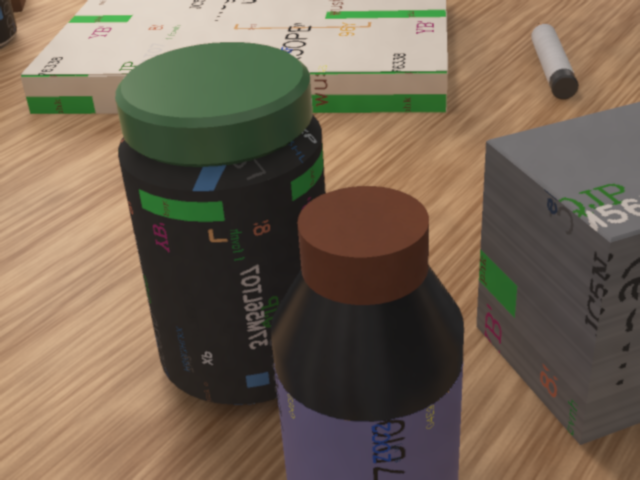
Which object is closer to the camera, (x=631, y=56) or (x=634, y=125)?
(x=634, y=125)

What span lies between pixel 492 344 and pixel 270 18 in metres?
0.288

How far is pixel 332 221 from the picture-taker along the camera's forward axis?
0.679 ft

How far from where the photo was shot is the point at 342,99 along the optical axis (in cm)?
47.2

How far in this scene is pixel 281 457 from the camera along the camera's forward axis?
281 millimetres

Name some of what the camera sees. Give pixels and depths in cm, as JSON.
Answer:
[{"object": "book", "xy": [323, 34], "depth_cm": 50.8}, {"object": "bottle", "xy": [368, 345], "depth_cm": 20.4}]

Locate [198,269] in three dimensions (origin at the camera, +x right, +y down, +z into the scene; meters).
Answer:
(-0.035, 0.009, 0.263)

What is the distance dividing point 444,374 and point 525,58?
1.146 feet

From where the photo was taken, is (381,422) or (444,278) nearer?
(381,422)

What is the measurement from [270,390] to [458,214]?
13.7 centimetres

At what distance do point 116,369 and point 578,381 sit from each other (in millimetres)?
157

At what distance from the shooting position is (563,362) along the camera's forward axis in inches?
10.78

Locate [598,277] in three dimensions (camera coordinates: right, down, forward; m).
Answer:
(0.075, 0.010, 0.244)

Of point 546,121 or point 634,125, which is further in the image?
point 546,121

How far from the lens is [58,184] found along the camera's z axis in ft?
1.412

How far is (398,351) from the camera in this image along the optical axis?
204mm

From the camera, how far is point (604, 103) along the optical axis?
46.9 cm

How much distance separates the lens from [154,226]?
26.2 centimetres
